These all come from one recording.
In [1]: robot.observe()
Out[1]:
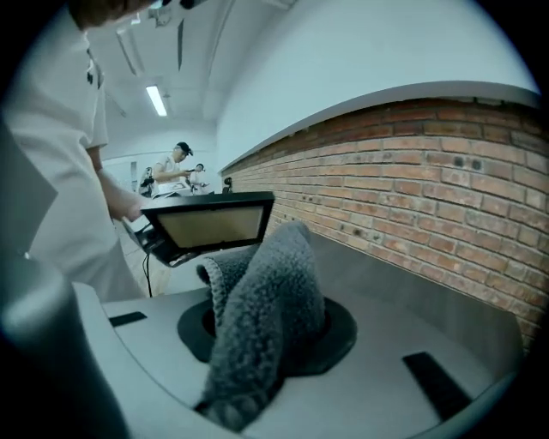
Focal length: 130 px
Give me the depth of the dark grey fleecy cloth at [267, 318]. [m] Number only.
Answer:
0.06
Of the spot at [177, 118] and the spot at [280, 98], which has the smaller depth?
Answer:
spot at [280, 98]
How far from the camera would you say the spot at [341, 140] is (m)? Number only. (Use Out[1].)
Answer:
0.59
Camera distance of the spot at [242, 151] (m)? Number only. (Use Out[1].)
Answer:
1.49
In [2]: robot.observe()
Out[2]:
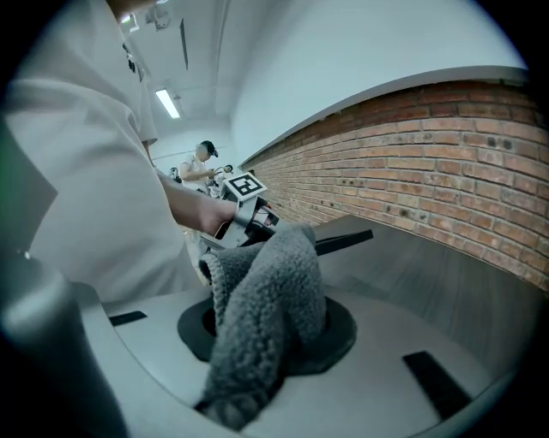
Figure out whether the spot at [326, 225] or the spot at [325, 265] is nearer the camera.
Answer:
spot at [325, 265]
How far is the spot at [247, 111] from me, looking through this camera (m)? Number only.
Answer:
1.81
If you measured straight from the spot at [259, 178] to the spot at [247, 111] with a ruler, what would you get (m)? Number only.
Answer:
1.23
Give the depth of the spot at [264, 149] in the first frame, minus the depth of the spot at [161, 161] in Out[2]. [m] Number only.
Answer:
-1.62
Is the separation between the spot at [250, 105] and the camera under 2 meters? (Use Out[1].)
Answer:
Yes
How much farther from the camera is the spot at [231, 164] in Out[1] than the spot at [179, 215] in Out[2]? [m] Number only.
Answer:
2.05
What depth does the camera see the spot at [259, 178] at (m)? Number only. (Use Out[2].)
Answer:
2.44
